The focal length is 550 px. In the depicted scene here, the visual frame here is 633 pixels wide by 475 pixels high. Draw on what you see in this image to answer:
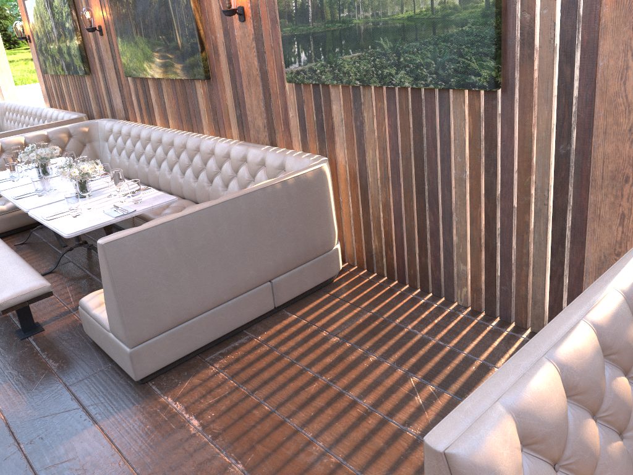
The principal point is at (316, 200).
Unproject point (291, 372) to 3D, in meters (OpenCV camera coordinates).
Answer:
(-0.13, 0.93, 2.94)

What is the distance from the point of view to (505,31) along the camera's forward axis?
2.66 m

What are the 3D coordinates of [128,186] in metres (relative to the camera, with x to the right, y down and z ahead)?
(-1.30, -0.10, 3.78)

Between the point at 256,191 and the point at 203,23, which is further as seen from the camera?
the point at 203,23

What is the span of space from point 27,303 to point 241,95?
2201mm

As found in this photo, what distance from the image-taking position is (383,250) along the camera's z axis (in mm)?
3786

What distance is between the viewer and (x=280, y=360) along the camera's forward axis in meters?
3.06

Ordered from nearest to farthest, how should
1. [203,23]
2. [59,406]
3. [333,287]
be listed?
[59,406] → [333,287] → [203,23]

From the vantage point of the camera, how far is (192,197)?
496 cm

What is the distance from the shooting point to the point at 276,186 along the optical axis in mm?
3345

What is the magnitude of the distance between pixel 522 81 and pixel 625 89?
18.5 inches

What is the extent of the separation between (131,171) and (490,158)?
13.5ft

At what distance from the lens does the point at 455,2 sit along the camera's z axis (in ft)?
8.97

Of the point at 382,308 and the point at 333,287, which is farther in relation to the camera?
the point at 333,287

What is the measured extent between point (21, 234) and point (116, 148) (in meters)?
1.32

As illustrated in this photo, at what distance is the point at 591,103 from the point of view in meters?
2.46

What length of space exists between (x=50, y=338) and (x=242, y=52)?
2.46m

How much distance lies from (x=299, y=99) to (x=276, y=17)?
1.94ft

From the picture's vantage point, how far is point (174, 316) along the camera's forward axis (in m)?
3.01

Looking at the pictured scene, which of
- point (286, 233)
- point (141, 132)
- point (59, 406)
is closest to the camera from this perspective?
point (59, 406)

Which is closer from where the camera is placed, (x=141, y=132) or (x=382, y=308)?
(x=382, y=308)

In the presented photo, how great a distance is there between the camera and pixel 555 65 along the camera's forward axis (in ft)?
8.36

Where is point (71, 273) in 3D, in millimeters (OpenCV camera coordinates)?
(-2009, 594, 4484)
